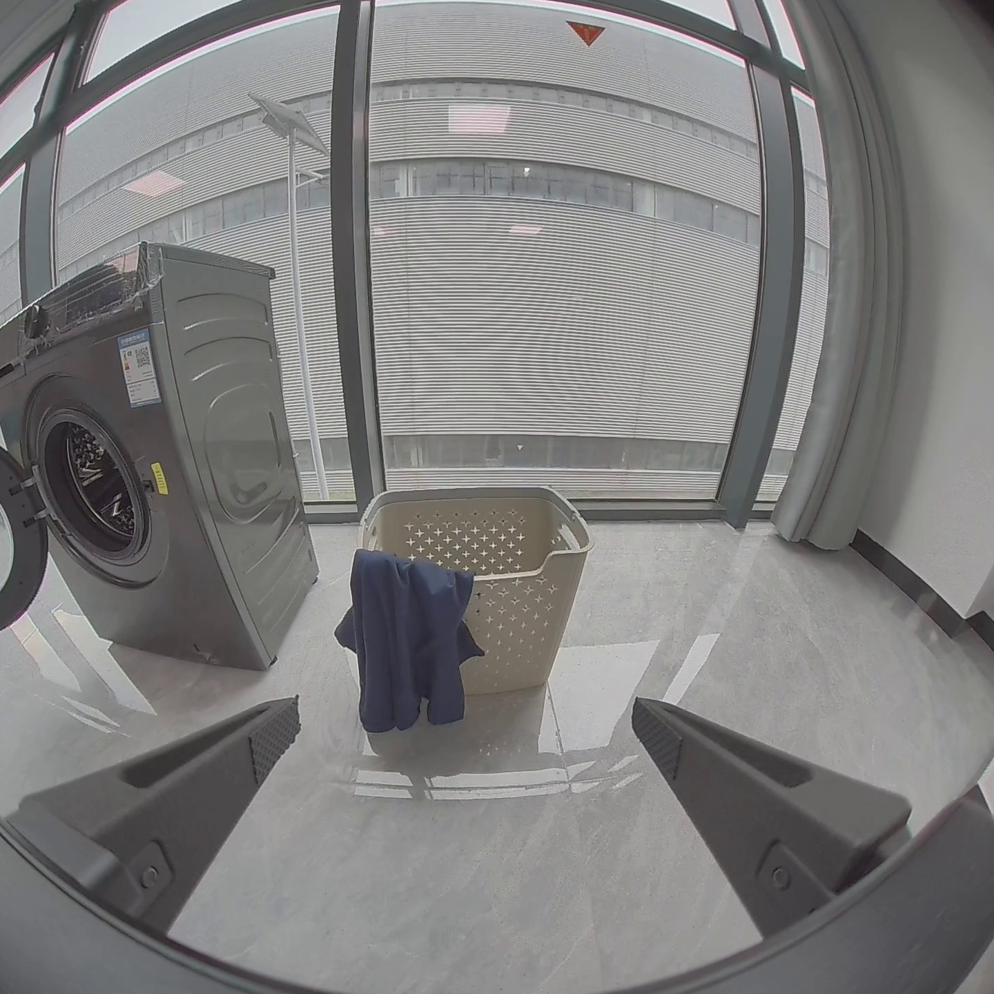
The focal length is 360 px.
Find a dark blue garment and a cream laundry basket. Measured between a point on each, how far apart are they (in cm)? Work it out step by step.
Dark blue garment: at (407, 631), depth ~ 52.2 cm
Cream laundry basket: at (522, 539), depth ~ 78.8 cm
Offset across the image ~ 25.2 cm
Depth offset = 78.8 - 52.2 = 26.6 cm
Total distance = sqrt(offset across the image**2 + depth offset**2) = sqrt(25.2**2 + 26.6**2) = 36.6 cm
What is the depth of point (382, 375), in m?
1.161
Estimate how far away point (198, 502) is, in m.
0.512
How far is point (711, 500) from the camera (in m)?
1.404
